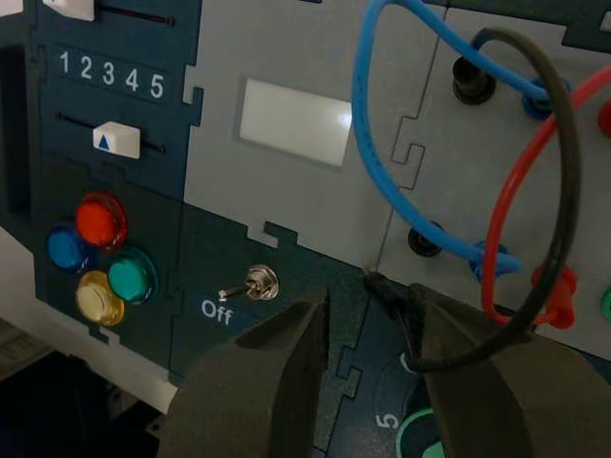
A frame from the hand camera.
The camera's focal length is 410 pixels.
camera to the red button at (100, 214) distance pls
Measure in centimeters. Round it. around 21 centimeters
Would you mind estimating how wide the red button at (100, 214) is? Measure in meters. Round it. around 0.03 meters
